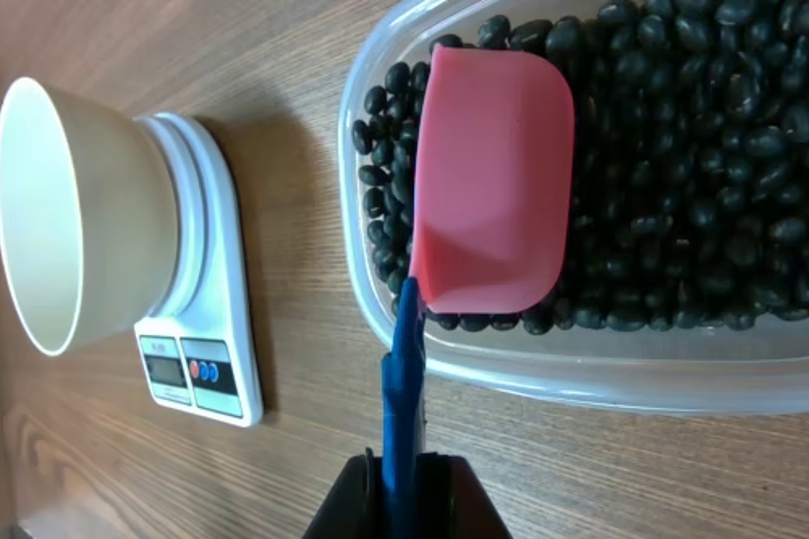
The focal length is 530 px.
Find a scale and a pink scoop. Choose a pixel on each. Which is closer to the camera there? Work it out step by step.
Scale: at (193, 332), depth ≈ 36.7 cm
Pink scoop: at (499, 120), depth ≈ 12.8 cm
Compare the depths: 12.8 < 36.7
Answer: pink scoop
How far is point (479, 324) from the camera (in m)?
0.166
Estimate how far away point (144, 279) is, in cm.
30.9
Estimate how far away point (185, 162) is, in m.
0.326
